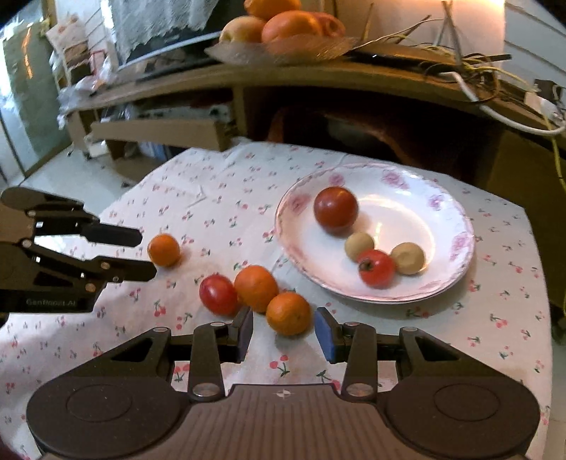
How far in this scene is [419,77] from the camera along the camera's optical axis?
25.4 cm

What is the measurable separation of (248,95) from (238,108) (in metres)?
0.03

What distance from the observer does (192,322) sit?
203mm

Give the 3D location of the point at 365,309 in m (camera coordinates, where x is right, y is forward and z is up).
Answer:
(0.062, 0.195, -0.047)

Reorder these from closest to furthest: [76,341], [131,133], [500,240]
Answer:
[76,341], [500,240], [131,133]

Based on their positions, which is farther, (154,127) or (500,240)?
(154,127)

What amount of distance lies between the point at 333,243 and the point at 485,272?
156 mm

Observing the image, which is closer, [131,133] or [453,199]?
[453,199]

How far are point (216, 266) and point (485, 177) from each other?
0.38m

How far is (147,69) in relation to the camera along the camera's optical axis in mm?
858

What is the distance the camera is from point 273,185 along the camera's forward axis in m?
0.33

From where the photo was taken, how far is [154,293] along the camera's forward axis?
0.745 feet

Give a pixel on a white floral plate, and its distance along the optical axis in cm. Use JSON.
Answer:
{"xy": [456, 227], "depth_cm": 20.8}

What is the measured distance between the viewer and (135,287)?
0.762 feet

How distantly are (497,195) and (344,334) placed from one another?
0.34m

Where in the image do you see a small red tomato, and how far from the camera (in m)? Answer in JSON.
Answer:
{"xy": [375, 268], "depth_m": 0.183}

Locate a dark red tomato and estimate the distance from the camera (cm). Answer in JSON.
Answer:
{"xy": [335, 210], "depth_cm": 22.5}

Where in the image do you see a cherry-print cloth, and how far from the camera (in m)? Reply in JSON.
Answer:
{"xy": [218, 198], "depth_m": 0.320}

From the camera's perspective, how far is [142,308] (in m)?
0.21

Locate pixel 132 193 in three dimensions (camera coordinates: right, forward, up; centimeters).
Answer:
(-24.0, 35.4, 8.7)

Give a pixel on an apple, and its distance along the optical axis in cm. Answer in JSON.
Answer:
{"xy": [283, 24], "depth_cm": 25.1}

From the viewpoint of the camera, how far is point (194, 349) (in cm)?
7.5
